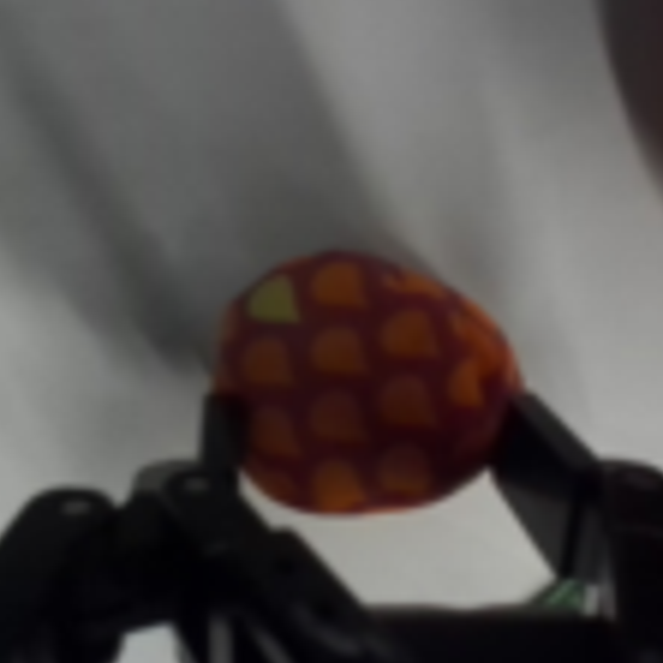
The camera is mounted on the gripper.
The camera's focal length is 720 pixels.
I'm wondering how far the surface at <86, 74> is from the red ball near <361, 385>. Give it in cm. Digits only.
9.4
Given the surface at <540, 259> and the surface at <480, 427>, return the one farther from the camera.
surface at <540, 259>
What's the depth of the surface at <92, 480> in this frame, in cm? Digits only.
19.4
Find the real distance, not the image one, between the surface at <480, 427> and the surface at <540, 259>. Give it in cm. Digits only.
6.2
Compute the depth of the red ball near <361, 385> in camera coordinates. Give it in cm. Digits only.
14.5
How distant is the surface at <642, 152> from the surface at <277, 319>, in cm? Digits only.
10.2
